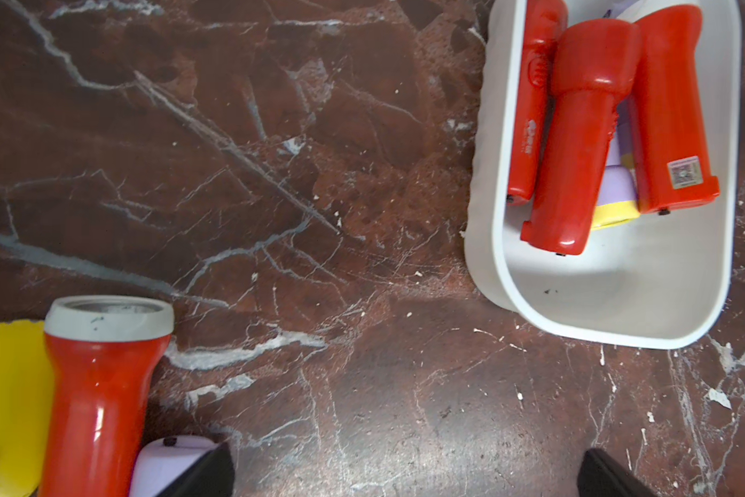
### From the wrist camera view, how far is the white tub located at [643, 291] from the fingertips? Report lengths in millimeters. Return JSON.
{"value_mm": 245}

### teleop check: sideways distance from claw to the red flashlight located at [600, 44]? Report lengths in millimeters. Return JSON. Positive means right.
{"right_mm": 109}

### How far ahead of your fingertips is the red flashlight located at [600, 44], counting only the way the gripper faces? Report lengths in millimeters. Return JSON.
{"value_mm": 168}

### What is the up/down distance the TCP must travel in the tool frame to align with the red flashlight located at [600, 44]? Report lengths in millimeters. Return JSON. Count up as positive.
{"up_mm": 100}

